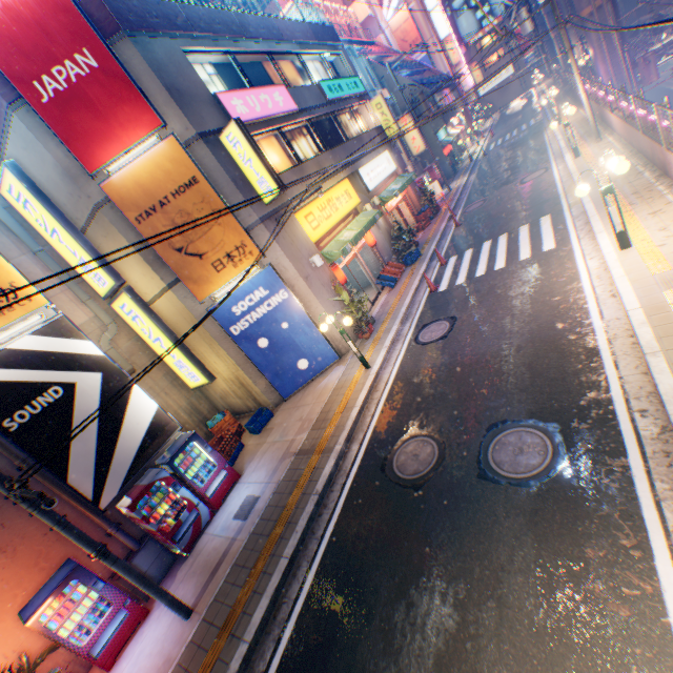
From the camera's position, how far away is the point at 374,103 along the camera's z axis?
21438 mm

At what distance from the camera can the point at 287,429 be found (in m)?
11.0

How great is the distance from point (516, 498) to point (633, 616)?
176 cm

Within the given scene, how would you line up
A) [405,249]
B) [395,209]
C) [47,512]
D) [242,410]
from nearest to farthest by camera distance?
[47,512] → [242,410] → [405,249] → [395,209]

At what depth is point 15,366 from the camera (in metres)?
7.74

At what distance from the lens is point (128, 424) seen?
9094 mm

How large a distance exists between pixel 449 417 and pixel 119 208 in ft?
36.2

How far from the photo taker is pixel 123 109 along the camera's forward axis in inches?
379

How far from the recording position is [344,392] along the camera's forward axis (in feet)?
35.3

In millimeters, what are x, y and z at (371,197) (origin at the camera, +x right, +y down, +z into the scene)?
(1963, -7764, 18750)

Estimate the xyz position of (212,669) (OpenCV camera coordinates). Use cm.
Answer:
(-210, 566, 573)

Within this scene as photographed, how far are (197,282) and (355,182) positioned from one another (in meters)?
10.8

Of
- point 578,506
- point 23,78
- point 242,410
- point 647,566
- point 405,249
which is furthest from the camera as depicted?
point 405,249

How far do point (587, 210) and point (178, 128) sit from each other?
43.4 ft

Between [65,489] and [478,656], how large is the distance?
28.5ft

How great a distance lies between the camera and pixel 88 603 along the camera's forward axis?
23.5 feet

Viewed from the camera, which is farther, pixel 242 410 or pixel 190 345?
pixel 242 410

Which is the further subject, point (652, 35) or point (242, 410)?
point (652, 35)

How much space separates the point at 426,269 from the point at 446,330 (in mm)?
6247

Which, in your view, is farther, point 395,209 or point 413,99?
point 413,99

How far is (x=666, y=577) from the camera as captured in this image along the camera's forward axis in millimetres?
3680

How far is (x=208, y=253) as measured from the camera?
1102cm

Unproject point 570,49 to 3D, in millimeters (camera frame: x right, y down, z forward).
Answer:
(9963, -12201, 14328)
